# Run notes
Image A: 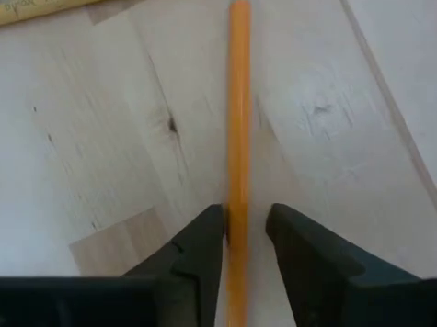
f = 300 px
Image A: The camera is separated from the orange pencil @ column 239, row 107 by 8.9 cm.
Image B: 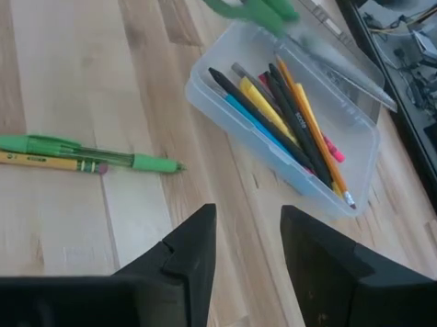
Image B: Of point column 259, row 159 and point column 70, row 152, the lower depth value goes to point column 70, row 152.
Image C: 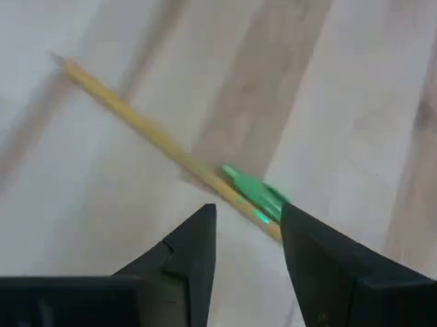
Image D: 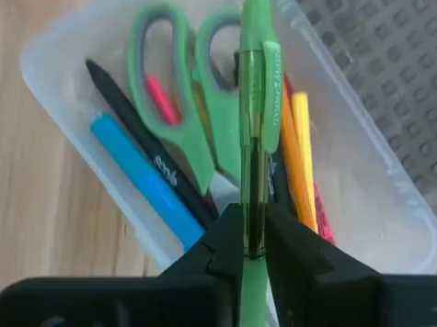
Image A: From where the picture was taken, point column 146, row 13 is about 9.0 cm away.
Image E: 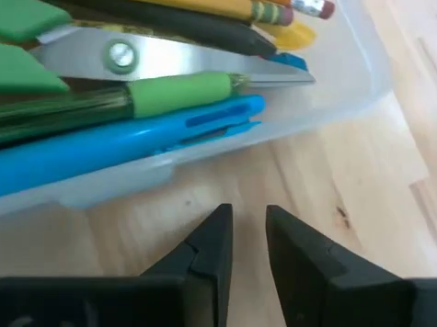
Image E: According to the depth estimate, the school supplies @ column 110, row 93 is 7.6 cm from the camera.
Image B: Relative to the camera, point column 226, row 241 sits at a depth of 24.9 cm.
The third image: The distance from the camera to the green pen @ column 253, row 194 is 16.7 cm.
